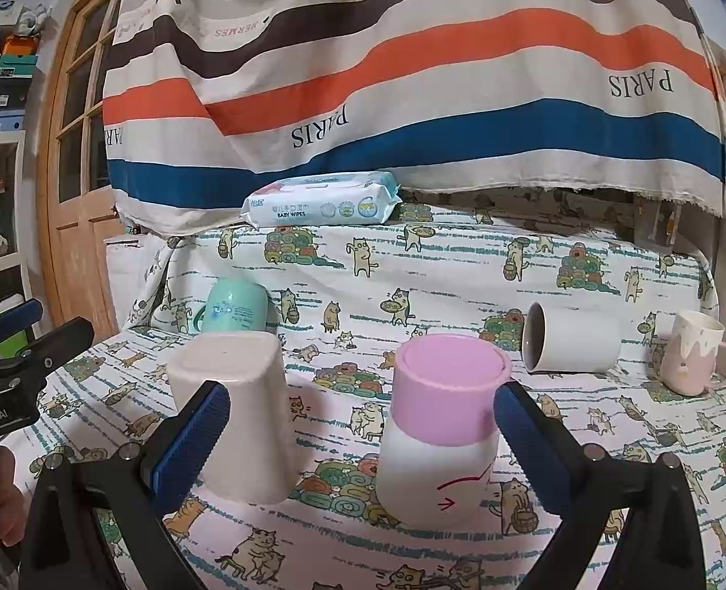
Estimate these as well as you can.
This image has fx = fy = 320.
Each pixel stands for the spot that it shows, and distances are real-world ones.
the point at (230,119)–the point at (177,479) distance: 49 centimetres
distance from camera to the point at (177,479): 7 centimetres
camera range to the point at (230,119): 41 centimetres
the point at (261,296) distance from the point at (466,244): 27 centimetres
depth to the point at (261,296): 40 centimetres
